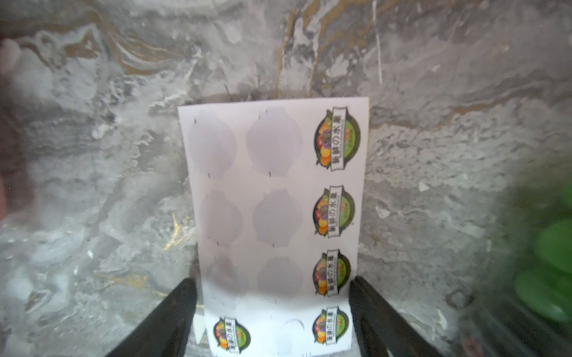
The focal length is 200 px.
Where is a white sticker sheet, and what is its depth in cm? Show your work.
Pixel: (276, 216)
Edge pixels: (196, 233), (360, 225)
Size in the image = sqrt((360 - 196)^2 + (233 - 225)^2) = 164 px
True size ≈ 7.4 cm
Depth = focal length * true size / size in the image = 200 * 7.4 / 164 = 9.0 cm
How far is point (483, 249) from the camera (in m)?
0.09
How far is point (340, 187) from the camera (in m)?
0.09
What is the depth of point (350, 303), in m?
0.10
